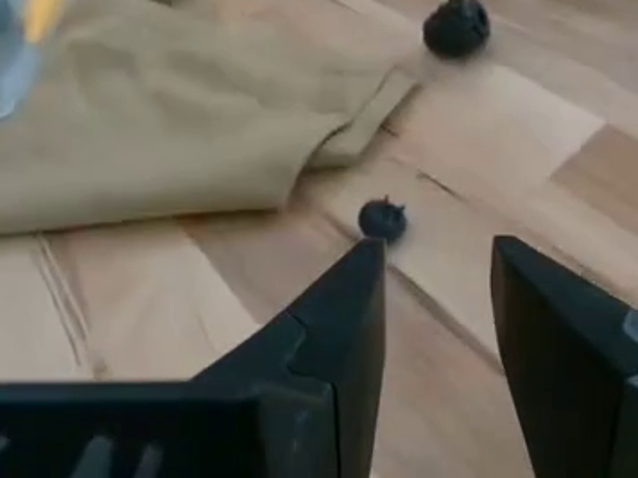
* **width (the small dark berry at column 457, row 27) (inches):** 1.1
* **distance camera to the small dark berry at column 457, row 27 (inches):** 9.1
